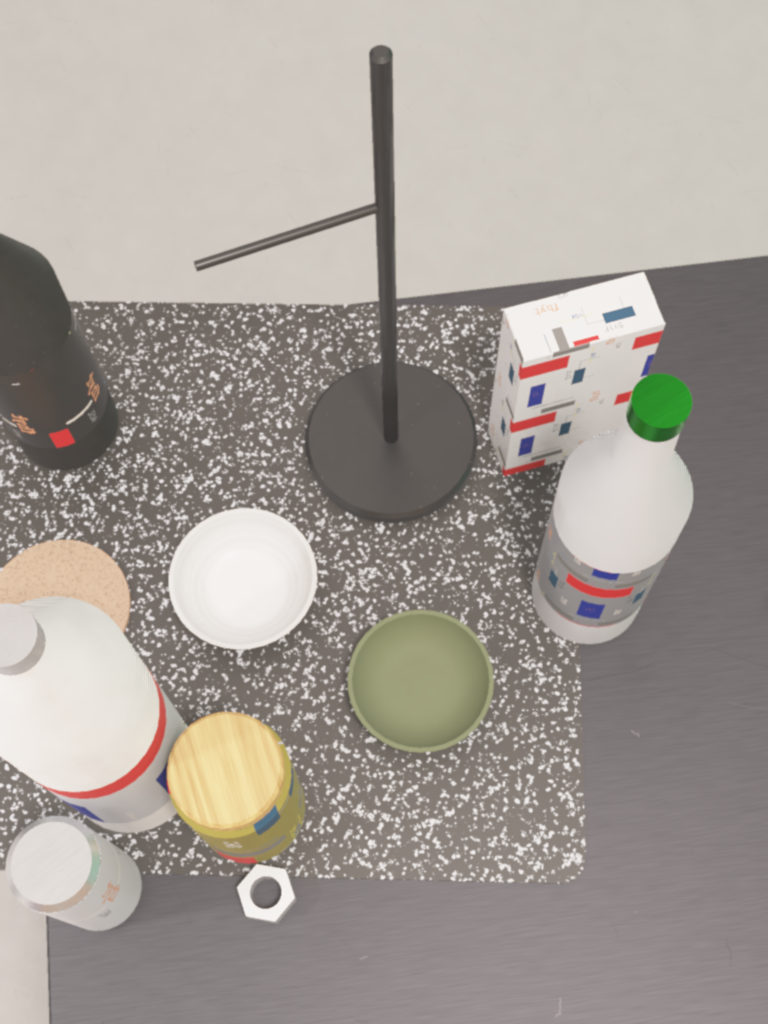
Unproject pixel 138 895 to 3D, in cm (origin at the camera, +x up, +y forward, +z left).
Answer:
(-24.6, 86.1, 15.7)

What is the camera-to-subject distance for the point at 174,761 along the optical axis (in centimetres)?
76.2

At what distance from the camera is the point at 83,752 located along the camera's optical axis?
0.67 m

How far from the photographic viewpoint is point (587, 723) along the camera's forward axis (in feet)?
2.98

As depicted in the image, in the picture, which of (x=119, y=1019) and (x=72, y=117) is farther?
(x=72, y=117)

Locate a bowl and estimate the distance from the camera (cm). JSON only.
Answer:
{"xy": [420, 681], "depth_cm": 91.6}

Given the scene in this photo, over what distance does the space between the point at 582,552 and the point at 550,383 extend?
127 mm

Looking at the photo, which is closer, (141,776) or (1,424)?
(141,776)

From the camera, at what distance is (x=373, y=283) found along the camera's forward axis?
6.516ft

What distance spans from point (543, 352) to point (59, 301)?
299mm

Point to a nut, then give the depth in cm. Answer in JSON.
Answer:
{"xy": [253, 881], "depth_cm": 85.6}

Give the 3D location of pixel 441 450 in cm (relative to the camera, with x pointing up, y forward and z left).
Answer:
(4.4, 96.8, -4.1)

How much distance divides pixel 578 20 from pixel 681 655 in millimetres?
1524

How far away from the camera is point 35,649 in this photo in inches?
24.18

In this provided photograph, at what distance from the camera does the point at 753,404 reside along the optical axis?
3.266 feet

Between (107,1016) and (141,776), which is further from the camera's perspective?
(107,1016)

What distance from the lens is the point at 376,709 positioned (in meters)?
0.91

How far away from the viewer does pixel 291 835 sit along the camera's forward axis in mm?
858

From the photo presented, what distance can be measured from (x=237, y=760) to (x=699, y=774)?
32.5 centimetres
